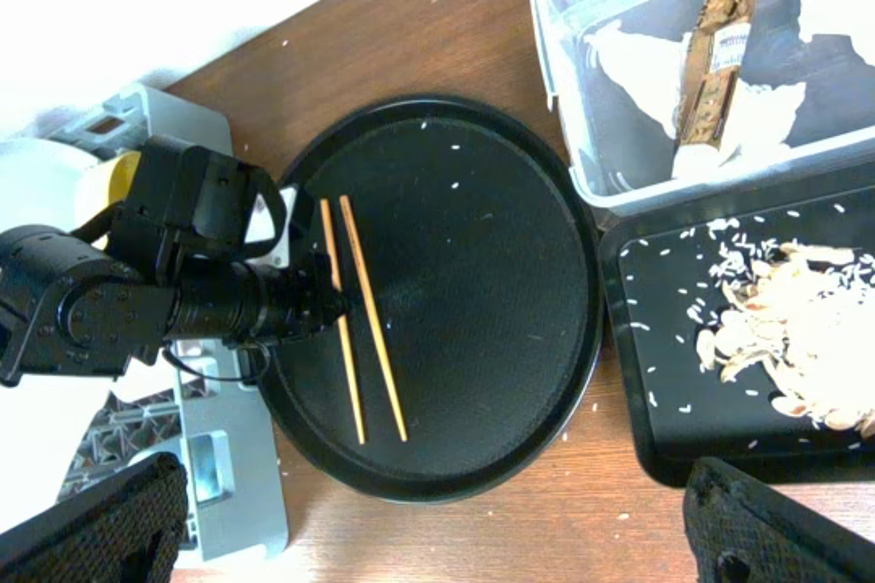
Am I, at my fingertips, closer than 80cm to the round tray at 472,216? yep
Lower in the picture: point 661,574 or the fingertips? point 661,574
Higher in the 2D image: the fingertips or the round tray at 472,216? the round tray at 472,216
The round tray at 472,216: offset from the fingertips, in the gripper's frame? right 3.2cm / down 6.1cm / forward 37.4cm
